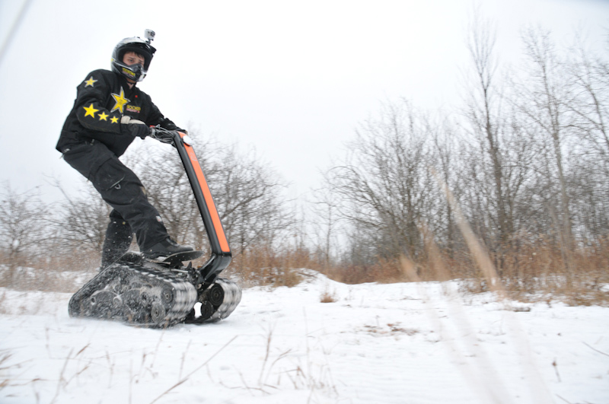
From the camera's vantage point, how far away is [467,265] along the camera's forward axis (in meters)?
5.42

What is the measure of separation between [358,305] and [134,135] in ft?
8.47

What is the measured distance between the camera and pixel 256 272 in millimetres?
6730

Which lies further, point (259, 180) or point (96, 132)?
point (259, 180)

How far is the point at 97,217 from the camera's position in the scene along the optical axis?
25.2 feet

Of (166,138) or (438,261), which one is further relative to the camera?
(166,138)

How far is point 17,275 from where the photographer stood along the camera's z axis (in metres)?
4.89

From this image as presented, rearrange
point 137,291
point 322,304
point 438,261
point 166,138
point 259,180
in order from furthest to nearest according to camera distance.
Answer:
point 259,180 → point 322,304 → point 166,138 → point 137,291 → point 438,261

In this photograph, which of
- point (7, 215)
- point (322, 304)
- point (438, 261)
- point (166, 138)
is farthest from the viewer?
point (7, 215)

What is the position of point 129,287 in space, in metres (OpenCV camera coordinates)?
(-1.26, 0.62, 2.50)

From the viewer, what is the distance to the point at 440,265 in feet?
2.38

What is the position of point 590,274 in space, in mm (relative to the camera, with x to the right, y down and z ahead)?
(3230, 817, 3918)

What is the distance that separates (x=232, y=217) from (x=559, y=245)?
258 inches

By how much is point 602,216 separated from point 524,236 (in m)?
5.76

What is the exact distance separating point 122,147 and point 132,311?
132cm

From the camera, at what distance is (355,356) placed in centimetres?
171

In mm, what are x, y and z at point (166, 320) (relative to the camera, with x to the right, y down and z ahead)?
(-897, 771, 2252)

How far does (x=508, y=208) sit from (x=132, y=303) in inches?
290

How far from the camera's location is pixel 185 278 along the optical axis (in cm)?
259

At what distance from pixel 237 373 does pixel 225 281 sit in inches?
53.8

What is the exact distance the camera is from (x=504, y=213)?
23.5 feet

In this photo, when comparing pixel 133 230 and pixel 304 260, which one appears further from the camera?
pixel 304 260

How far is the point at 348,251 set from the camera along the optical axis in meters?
12.5
